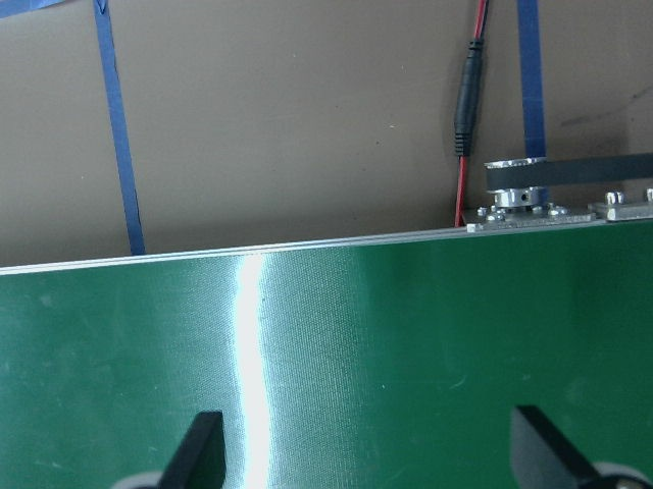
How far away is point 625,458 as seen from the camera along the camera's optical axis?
0.197m

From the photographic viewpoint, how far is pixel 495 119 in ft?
0.818

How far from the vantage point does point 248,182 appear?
0.283 meters

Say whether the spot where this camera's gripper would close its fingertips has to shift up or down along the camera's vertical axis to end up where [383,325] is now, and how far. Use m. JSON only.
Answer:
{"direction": "up", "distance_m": 0.023}

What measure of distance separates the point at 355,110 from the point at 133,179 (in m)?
0.147

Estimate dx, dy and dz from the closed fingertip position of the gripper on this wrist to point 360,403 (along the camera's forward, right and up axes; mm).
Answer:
(58, 2, -15)

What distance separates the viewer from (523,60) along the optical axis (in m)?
0.243

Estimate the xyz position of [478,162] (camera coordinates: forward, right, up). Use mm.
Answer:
(254, 78, 43)

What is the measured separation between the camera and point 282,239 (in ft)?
0.930

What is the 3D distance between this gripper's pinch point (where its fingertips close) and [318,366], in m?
0.062

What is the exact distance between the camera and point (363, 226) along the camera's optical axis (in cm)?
27.2

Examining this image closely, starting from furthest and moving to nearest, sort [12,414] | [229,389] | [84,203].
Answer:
[84,203], [12,414], [229,389]

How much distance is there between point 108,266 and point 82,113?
0.125 m

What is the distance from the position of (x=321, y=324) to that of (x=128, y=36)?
21.5 centimetres

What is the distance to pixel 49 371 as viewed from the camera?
25.1cm

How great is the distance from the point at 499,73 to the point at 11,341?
297 millimetres

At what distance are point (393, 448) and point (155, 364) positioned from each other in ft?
0.406

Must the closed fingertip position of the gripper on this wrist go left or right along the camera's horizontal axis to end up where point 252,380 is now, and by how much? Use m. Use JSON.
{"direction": "left", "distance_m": 0.049}

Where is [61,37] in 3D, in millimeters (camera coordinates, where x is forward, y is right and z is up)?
(296, -171, 129)

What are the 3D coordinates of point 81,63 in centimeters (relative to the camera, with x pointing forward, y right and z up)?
(29.5, -15.8, 11.2)

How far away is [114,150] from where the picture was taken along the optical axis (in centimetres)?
29.9

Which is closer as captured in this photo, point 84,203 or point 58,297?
point 58,297

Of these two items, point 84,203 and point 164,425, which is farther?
point 84,203

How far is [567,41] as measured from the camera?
0.780 ft

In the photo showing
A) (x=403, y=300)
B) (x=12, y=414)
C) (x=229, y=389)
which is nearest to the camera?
(x=403, y=300)

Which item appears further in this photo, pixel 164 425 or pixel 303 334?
pixel 164 425

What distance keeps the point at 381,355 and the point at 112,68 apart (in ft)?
0.779
